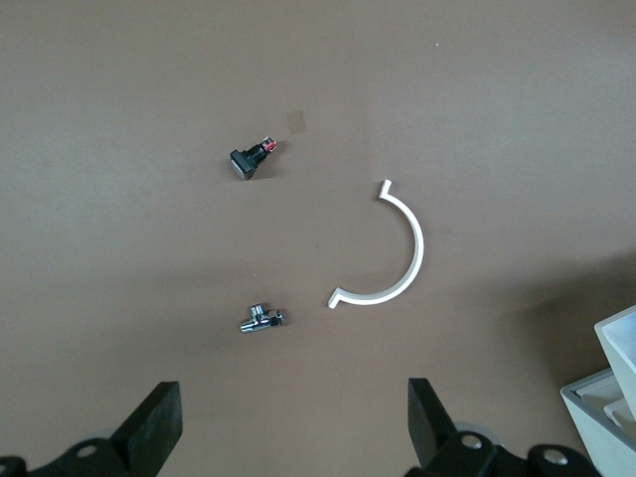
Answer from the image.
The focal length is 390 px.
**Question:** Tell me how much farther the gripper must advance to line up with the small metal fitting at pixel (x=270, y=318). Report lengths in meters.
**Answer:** 0.381 m

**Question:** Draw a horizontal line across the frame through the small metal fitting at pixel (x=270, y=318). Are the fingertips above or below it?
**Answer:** Below

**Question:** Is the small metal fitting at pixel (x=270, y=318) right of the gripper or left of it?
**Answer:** Left

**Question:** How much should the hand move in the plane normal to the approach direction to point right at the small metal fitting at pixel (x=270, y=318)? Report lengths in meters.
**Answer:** Left 0.062 m, then down 0.080 m

